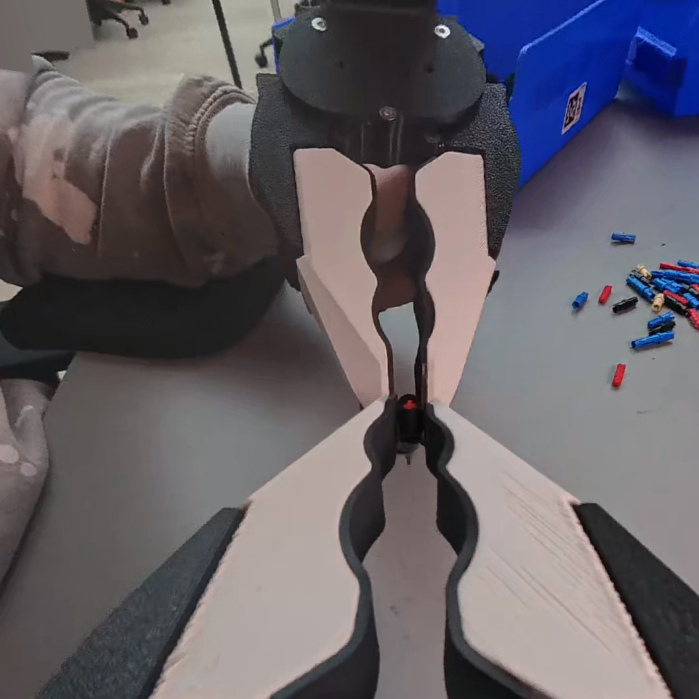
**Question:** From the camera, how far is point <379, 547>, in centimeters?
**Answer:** ~21.6 centimeters

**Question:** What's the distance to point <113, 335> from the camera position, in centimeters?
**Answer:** ~34.5 centimeters

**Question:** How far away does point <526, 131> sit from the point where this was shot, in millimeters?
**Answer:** ~413 millimeters

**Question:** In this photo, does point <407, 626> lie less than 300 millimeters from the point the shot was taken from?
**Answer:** yes

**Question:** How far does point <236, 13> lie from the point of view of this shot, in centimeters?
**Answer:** ~415.1 centimeters

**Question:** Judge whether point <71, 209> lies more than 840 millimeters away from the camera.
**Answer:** no

